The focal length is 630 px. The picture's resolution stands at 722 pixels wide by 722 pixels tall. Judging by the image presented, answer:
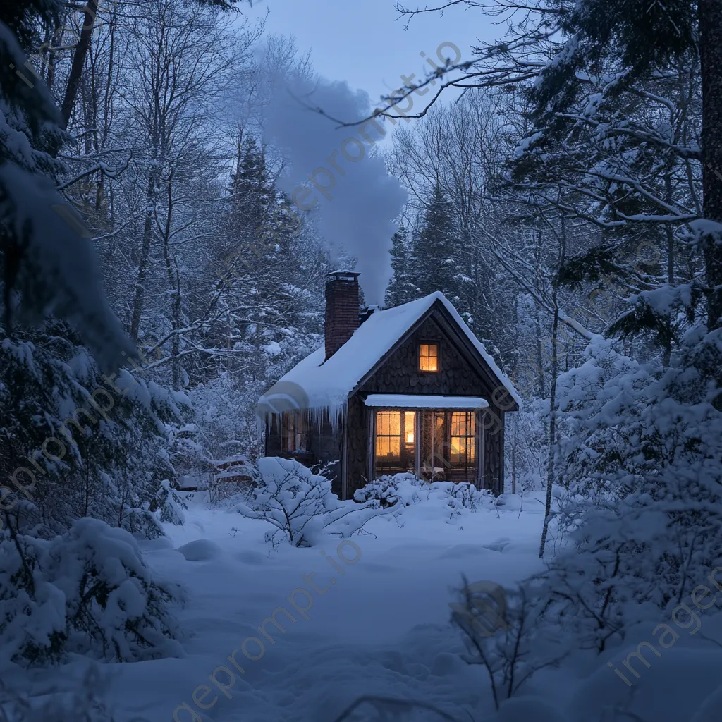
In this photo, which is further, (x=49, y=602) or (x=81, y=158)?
(x=81, y=158)

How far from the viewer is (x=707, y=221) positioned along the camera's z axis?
5262mm

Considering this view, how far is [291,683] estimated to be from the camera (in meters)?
4.15

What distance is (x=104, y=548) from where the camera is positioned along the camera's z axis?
4.35 metres

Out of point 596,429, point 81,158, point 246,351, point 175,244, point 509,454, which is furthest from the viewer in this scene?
point 509,454

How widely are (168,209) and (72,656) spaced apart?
46.3ft

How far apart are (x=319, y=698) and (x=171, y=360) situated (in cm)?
1168

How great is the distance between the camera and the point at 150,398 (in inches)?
220

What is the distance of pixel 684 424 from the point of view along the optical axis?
4.90 meters

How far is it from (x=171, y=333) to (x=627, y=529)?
10.3 m

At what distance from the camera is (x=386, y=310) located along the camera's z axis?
19922mm

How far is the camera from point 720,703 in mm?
2850

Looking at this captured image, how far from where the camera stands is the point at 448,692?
12.7ft

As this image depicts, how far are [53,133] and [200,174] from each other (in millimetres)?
11193

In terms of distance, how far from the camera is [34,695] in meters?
3.43

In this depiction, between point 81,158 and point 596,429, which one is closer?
point 596,429

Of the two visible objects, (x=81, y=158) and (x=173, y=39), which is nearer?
(x=81, y=158)

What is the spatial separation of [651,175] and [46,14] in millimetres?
6637

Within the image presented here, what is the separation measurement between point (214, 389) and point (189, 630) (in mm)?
15533

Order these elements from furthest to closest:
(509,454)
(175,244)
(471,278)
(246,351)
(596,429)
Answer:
(471,278) > (509,454) > (246,351) > (175,244) > (596,429)

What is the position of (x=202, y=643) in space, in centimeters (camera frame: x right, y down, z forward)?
(-121, 216, 482)

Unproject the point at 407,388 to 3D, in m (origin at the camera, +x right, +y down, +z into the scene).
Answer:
(1.30, 0.77, 17.44)

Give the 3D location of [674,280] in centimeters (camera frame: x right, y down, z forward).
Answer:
(433, -111, 872)
